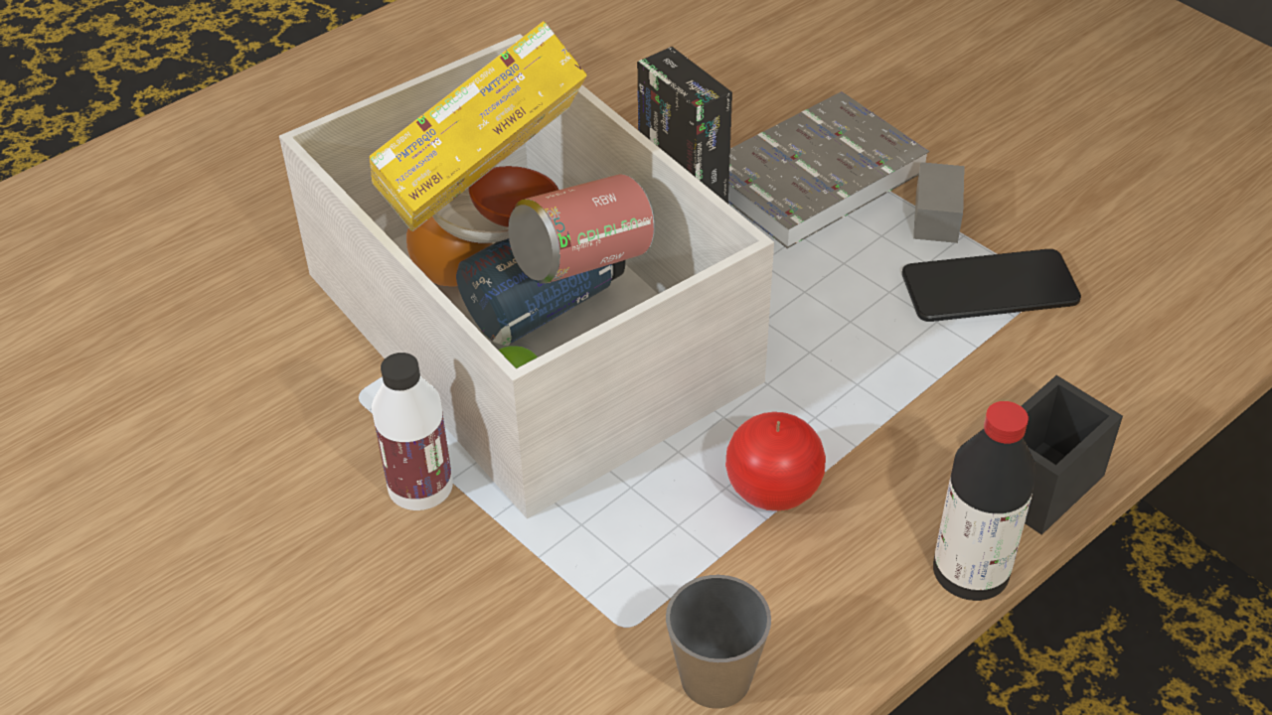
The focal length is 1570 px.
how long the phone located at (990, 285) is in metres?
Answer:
Roughly 0.16m.
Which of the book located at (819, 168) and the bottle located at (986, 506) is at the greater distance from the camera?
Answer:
The book.
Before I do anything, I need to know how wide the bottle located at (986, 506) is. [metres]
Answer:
I'd say 0.06m.
